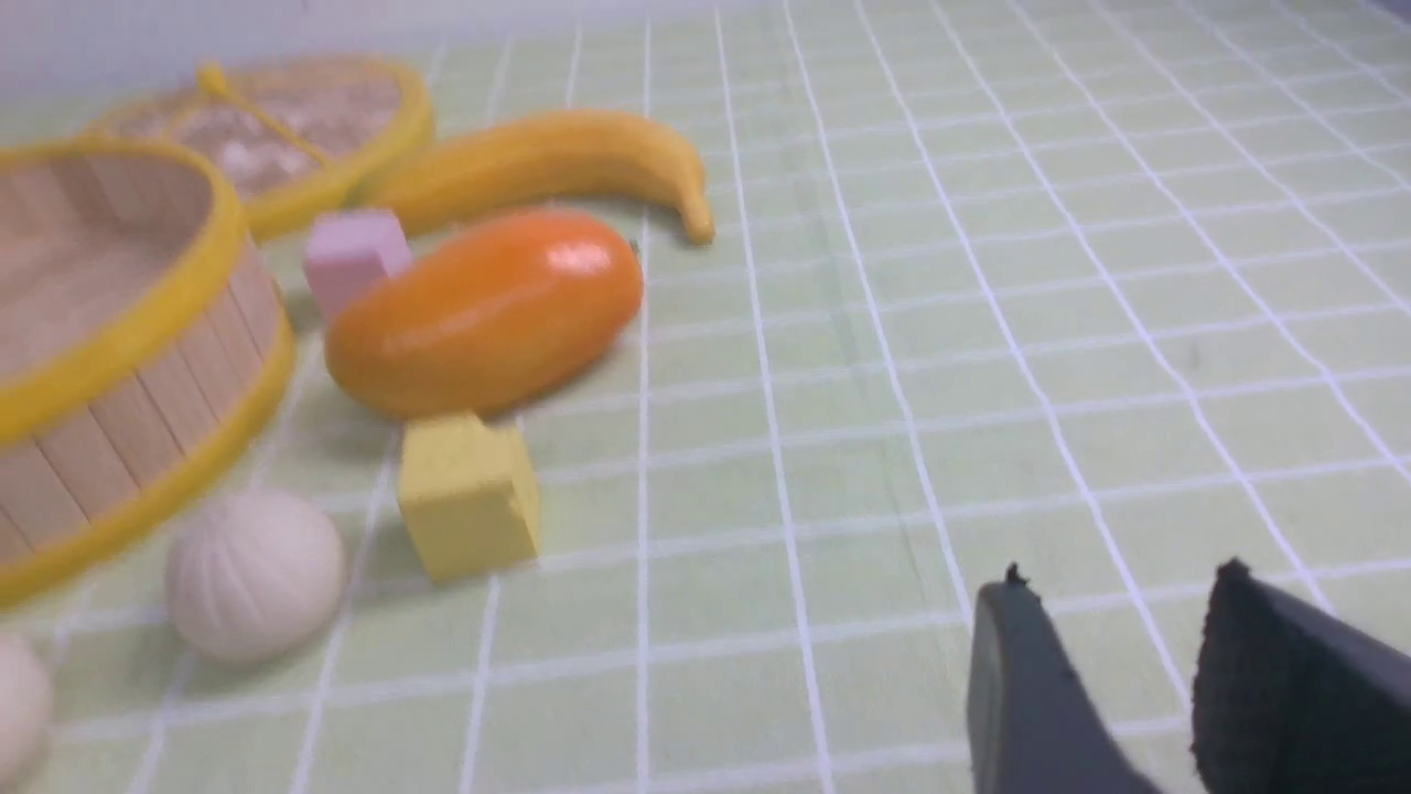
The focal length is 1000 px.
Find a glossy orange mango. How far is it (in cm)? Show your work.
Location: (472, 332)
Opposite edges: (361, 403), (622, 237)
Size in pixels = sqrt((622 - 361)^2 + (403 - 237)^2) = 309 px
Real size: about 11.7 cm
Depth = focal length * real size / size in pixels = 1000 * 11.7 / 309 = 37.9 cm
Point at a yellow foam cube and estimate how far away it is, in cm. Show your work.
Location: (467, 489)
Opposite edges: (450, 415), (485, 573)
Size in pixels = sqrt((485 - 450)^2 + (573 - 415)^2) = 162 px
Real size: about 5.3 cm
Depth = focal length * real size / size in pixels = 1000 * 5.3 / 162 = 32.7 cm
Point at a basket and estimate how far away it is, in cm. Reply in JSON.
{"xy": [144, 323], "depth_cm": 34.4}
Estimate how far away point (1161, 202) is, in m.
0.443
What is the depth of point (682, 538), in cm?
32.9
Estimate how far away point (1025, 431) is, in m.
0.348
